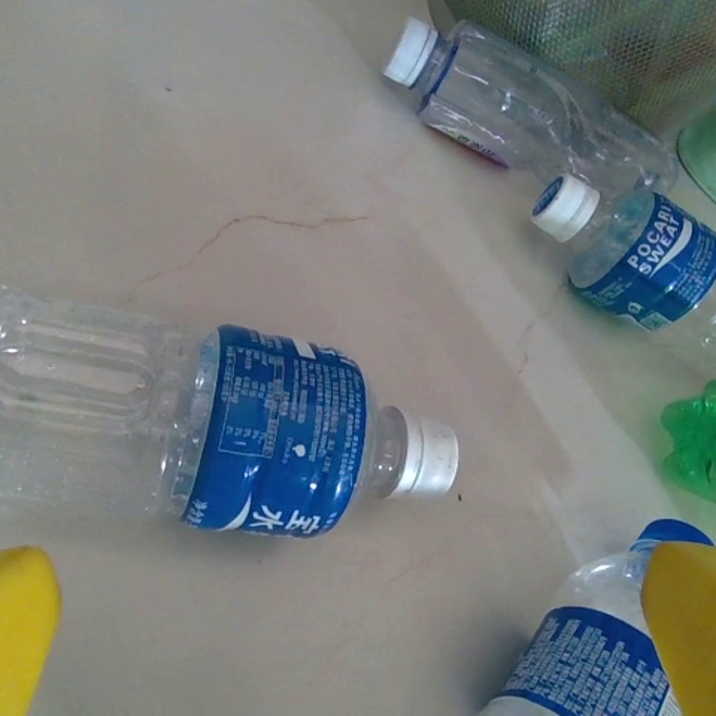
Judged from the camera's view, is the sentence 'the blue-labelled bottle located at (648, 264) is not on the gripper's right' false or true?

False.

If the Pocari Sweat bottle located at (58, 403) were mistakenly moved to exactly where the blue-labelled bottle located at (648, 264) is, would it shift to the right or left?

Right.

With the camera turning leftward, would whatever is at the centre of the current view leave the shot earlier or later than the Pocari Sweat bottle located at (58, 403)?

Earlier.

